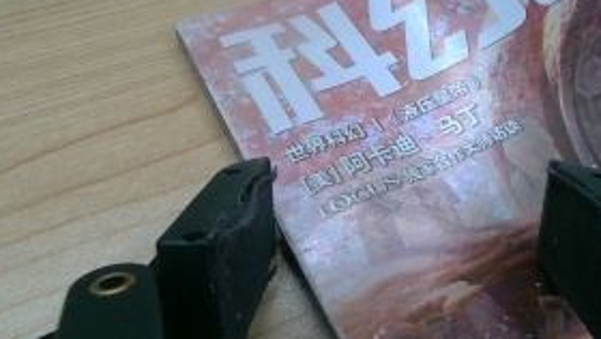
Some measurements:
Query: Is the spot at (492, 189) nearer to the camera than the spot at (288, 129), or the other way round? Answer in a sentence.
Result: Of the spot at (288, 129) and the spot at (492, 189), the camera is closer to the spot at (492, 189).
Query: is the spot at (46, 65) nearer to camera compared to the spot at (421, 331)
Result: nope
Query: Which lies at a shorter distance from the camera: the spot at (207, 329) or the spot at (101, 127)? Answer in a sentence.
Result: Checking the spot at (207, 329) against the spot at (101, 127), the one with less depth is the spot at (207, 329).
